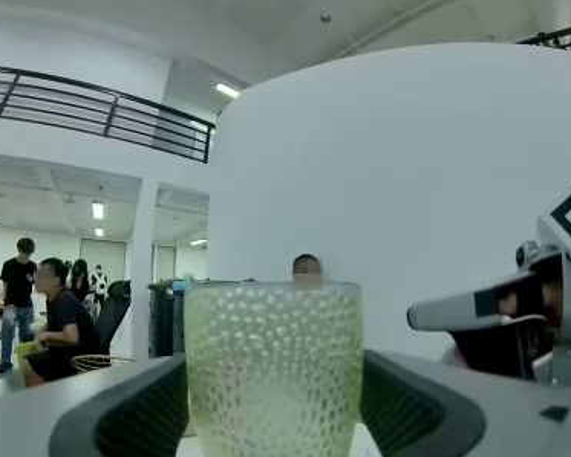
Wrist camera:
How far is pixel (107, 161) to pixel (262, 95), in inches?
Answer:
81.4 in
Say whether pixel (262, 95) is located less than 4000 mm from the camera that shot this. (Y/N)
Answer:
Y
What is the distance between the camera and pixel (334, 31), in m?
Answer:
4.111 m
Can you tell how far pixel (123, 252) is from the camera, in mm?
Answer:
6025 mm
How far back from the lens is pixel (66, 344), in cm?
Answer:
94.7 cm
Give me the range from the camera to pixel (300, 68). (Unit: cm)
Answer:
510.5 cm
